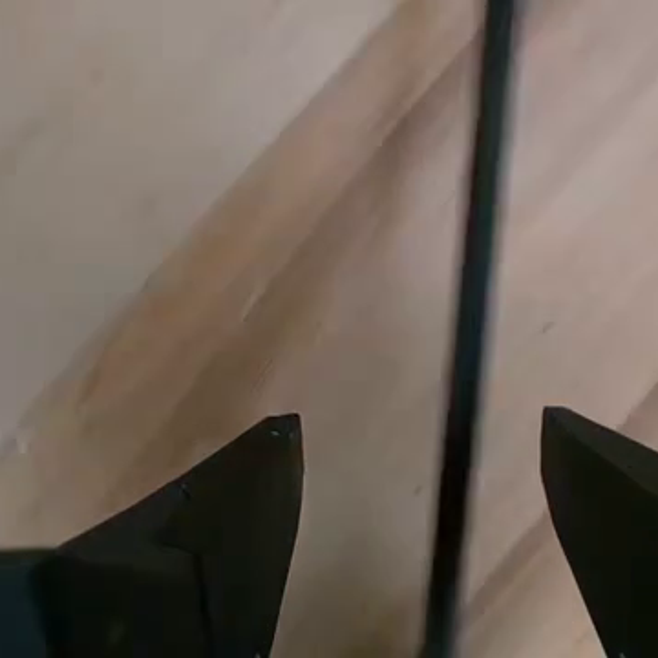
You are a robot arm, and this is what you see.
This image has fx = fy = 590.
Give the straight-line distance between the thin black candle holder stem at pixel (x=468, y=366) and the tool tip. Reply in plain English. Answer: From the end effector fingertips to the thin black candle holder stem at pixel (x=468, y=366) it is 1.8 cm.
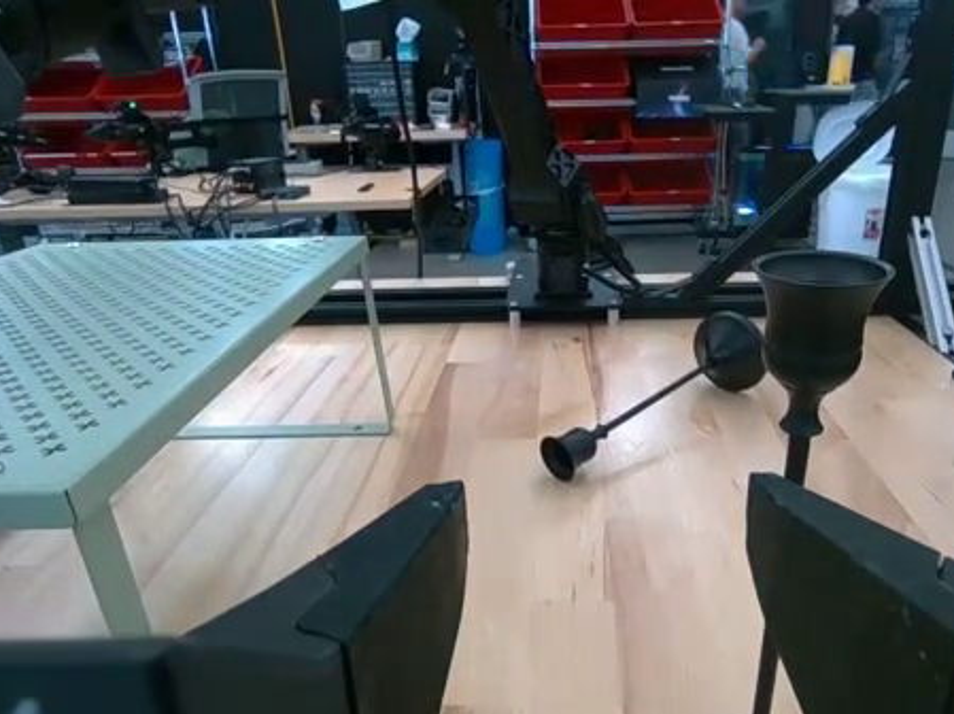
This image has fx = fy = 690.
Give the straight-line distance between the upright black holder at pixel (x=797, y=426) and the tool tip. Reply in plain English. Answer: From the end effector fingertips to the upright black holder at pixel (x=797, y=426) it is 8.4 cm.
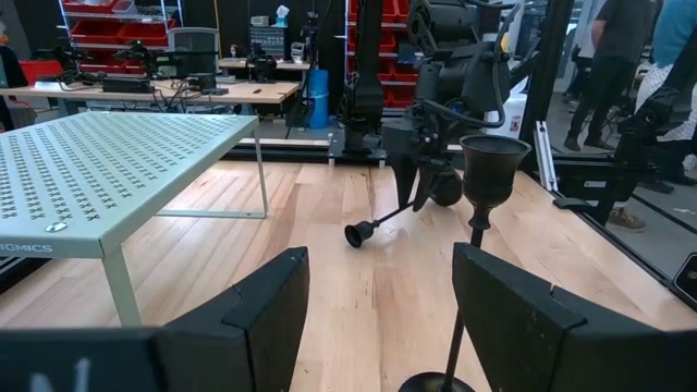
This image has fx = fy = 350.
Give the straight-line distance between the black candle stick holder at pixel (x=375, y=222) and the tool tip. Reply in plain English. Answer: From the end effector fingertips to the black candle stick holder at pixel (x=375, y=222) it is 35.4 cm.
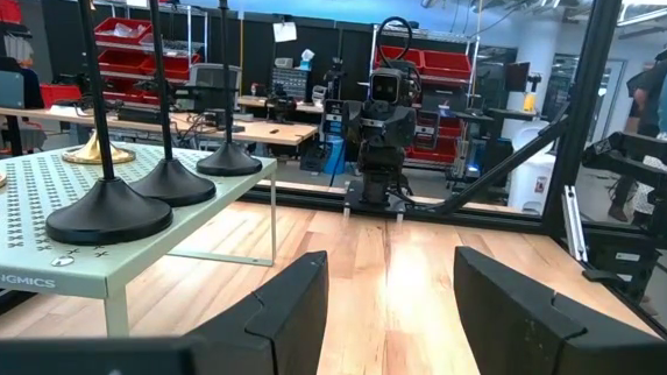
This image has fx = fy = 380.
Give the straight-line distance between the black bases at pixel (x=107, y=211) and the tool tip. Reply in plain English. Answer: From the end effector fingertips to the black bases at pixel (x=107, y=211) it is 19.3 cm.
